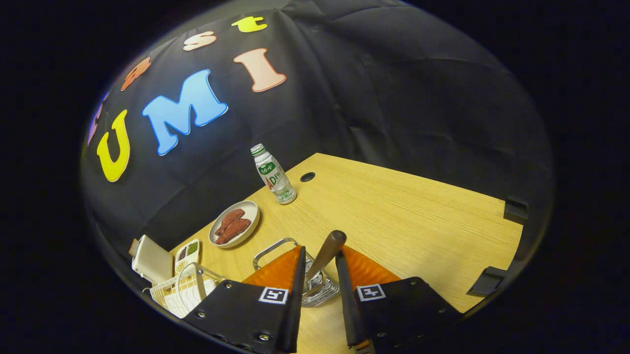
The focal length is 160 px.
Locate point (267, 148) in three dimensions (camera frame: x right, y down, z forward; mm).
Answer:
(-223, -170, 649)

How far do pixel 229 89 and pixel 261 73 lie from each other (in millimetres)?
165

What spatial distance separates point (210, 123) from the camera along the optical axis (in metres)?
0.486

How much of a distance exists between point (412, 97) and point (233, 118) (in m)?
0.700

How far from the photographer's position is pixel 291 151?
27.89 inches

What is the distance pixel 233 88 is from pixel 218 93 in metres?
0.070

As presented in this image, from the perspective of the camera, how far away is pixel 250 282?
7.5 cm

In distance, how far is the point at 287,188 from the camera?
1.455ft

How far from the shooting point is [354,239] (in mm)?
272

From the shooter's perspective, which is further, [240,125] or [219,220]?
[240,125]

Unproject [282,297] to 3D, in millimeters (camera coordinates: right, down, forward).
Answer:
(-19, 66, 60)

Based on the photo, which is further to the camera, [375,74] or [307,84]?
[307,84]

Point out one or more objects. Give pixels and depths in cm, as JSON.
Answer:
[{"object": "sausage dish", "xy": [235, 223], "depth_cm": 42.4}, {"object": "bottle", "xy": [275, 174], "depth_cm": 40.8}]

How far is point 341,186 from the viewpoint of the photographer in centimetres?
44.4

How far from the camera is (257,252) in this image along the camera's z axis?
0.321 metres

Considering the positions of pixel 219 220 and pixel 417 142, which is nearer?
pixel 219 220

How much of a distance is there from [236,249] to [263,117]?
574 millimetres

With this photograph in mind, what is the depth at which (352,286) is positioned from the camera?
7.4 centimetres
